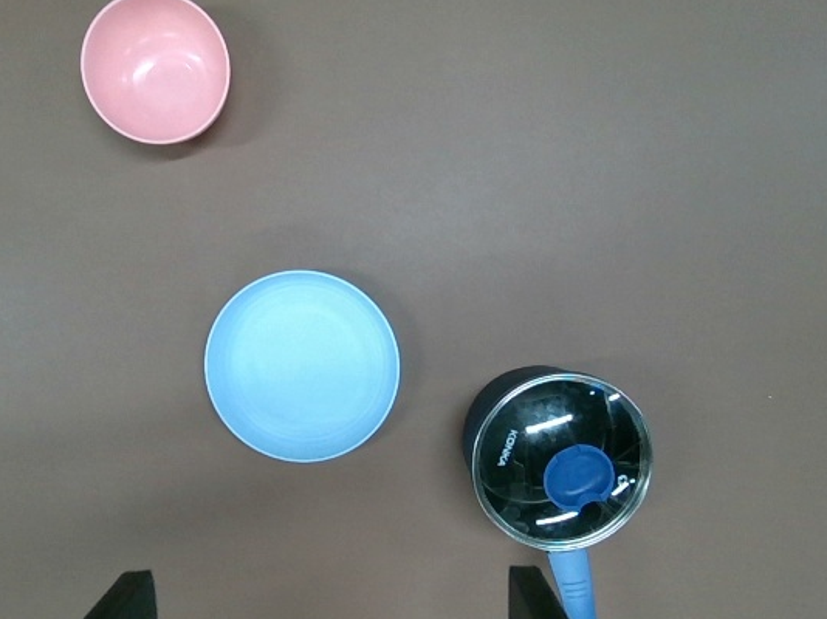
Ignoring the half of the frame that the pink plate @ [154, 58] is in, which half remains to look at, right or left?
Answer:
Right
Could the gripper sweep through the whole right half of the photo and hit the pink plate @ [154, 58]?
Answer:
No
